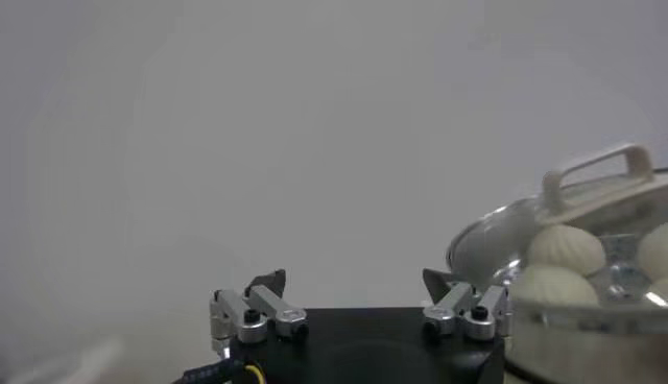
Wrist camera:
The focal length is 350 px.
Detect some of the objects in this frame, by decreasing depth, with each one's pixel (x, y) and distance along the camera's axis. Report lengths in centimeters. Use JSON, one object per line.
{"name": "white steamed bun", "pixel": [575, 249], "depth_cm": 35.5}
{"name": "metal steamer pot", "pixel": [624, 339], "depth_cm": 19.4}

